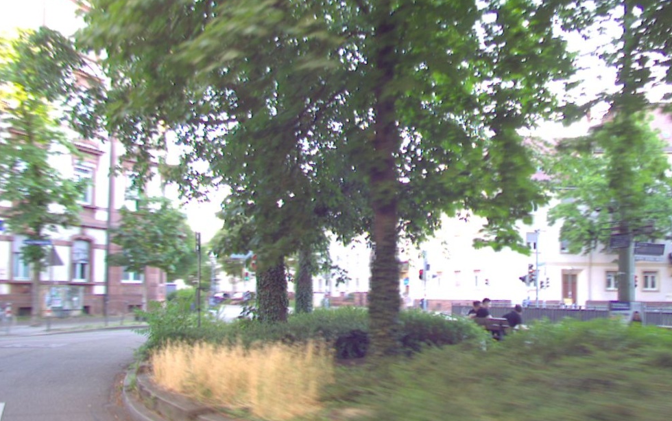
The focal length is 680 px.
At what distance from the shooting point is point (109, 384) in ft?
38.8

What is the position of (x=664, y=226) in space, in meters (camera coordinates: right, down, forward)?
(22.67, 1.03, 45.14)

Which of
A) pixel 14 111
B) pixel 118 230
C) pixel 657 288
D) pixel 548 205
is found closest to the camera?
pixel 548 205

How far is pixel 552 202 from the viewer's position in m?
9.41

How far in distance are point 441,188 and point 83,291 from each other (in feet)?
93.9

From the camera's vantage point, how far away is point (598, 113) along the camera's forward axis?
960 centimetres

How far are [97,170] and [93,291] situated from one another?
5.97m

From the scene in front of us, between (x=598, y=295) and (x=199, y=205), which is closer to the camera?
(x=199, y=205)

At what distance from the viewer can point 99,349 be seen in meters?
19.2

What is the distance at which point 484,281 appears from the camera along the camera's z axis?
5441 centimetres

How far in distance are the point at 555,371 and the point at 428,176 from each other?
4900mm

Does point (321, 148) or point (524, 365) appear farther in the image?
point (321, 148)

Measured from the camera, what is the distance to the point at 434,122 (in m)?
11.4

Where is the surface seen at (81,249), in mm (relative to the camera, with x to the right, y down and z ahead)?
(-12505, 1942, 35485)

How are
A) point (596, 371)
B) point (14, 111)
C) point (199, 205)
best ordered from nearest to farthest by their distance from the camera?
point (596, 371), point (199, 205), point (14, 111)

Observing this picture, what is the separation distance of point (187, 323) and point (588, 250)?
40.8 m

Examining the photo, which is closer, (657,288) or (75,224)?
(75,224)

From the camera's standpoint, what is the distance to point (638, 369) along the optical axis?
6.98 meters

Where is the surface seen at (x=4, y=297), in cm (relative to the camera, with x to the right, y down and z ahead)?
(-1418, 373, 3098)

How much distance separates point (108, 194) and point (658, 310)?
138ft

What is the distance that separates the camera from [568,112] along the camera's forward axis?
38.3 ft

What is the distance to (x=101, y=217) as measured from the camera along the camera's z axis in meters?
36.6

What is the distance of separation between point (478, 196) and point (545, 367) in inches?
149
